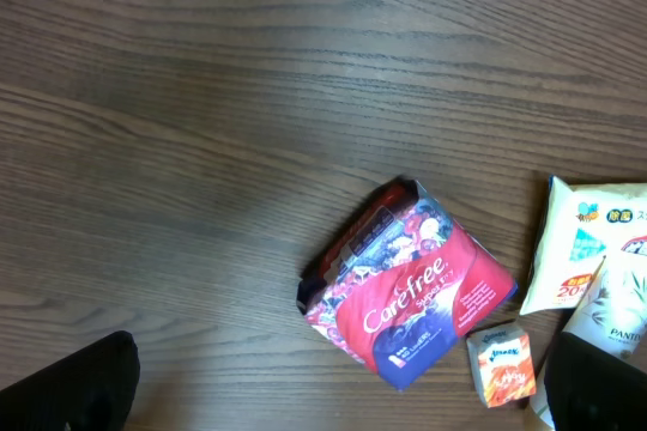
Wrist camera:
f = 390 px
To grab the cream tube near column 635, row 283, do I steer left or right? right
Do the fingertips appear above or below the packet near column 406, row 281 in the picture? below
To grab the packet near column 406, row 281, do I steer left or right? right
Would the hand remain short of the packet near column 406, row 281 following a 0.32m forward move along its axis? no
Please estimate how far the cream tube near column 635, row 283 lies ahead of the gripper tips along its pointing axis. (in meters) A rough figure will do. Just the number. 0.20
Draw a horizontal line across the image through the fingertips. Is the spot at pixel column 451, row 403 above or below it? below
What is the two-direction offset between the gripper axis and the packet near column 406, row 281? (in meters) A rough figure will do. right: 0.05, down: 0.09
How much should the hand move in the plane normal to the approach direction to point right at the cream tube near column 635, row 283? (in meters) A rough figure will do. right: 0.26, down: 0.12
